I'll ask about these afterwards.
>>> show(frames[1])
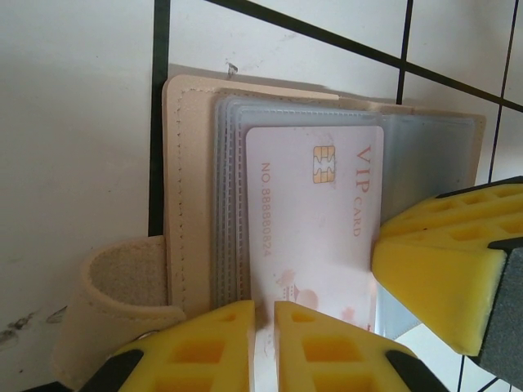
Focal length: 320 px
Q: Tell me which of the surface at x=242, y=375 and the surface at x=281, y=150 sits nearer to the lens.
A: The surface at x=242, y=375.
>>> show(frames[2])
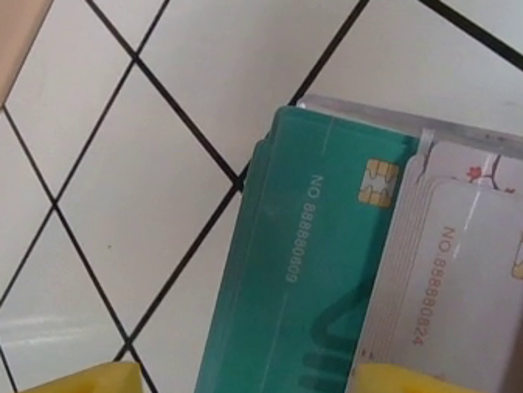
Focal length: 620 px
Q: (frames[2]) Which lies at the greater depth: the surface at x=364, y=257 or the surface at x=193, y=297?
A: The surface at x=193, y=297.
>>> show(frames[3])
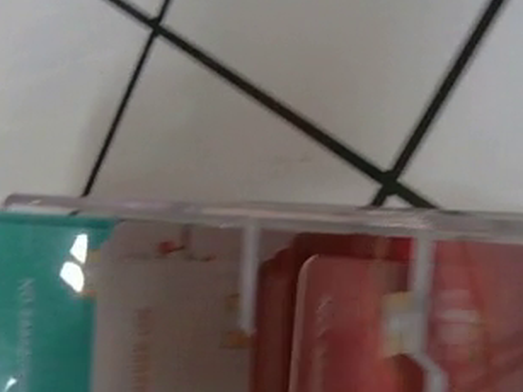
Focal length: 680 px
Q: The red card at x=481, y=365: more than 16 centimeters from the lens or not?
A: No.
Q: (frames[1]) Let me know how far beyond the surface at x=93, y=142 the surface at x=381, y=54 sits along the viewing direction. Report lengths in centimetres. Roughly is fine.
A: ~5 centimeters.
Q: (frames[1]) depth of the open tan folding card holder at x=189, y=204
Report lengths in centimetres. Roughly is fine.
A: ~8 centimeters.
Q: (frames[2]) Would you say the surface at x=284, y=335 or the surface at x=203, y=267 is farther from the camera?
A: The surface at x=203, y=267.
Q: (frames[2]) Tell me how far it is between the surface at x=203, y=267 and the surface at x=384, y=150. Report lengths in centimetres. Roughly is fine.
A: ~14 centimeters.
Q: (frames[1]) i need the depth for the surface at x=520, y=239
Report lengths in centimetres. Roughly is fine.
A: ~9 centimeters.
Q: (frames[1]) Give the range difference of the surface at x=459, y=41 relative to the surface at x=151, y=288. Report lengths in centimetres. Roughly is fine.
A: ~7 centimeters.
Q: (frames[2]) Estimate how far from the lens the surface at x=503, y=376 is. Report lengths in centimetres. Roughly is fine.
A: ~13 centimeters.
